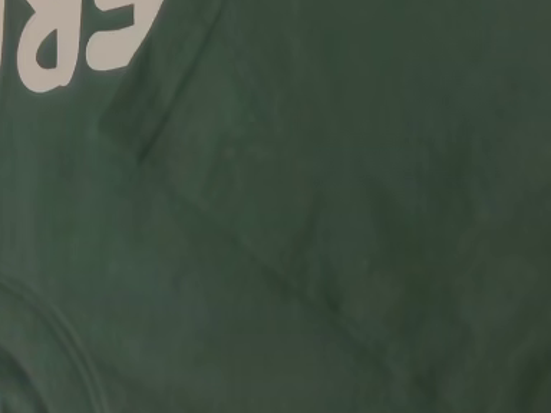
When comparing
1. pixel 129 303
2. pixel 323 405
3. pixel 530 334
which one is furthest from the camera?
pixel 129 303

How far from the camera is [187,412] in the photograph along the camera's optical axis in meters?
0.254

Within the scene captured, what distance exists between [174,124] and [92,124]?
3.6 cm

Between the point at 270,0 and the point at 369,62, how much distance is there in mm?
38

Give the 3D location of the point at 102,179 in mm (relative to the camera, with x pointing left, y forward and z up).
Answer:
(56, 279, 9)

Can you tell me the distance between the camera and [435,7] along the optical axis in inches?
8.48

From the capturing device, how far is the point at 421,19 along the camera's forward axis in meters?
0.217

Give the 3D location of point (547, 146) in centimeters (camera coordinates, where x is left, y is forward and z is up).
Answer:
(-6.0, 19.9, 1.3)

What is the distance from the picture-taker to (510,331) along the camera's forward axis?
201 millimetres

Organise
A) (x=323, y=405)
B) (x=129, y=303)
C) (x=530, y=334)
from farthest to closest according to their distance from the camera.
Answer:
(x=129, y=303) → (x=323, y=405) → (x=530, y=334)

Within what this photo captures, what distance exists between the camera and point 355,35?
0.228 metres

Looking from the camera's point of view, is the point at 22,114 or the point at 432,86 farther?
the point at 22,114

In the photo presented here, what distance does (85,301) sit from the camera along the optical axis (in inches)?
11.05

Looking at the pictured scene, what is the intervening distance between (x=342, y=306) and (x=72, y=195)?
10.8 cm

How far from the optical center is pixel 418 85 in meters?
0.217

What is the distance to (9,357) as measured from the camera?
0.300 meters

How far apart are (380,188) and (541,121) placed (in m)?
0.042

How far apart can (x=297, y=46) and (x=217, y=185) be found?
0.152ft

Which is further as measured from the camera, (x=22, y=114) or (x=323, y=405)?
(x=22, y=114)

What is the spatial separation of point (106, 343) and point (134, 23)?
0.102 m

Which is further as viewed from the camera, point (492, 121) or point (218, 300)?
point (218, 300)

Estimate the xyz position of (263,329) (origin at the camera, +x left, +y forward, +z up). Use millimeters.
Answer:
(3, 240, -34)

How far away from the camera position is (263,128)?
0.798 ft
